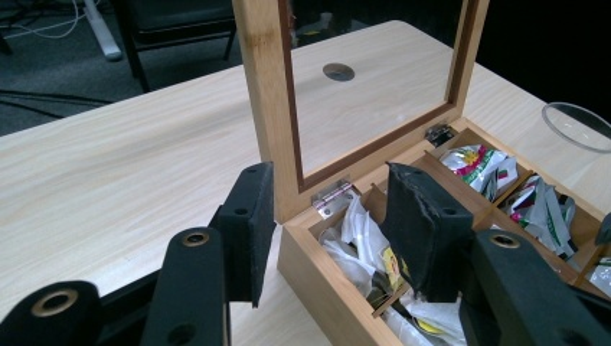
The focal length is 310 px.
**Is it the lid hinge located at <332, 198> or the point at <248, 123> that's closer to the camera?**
lid hinge located at <332, 198>

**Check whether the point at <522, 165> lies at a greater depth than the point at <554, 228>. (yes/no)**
Yes

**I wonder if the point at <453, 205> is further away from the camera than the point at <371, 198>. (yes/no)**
No

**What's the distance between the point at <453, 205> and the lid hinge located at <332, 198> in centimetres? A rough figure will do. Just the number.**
16

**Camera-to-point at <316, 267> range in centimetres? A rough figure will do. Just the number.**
20

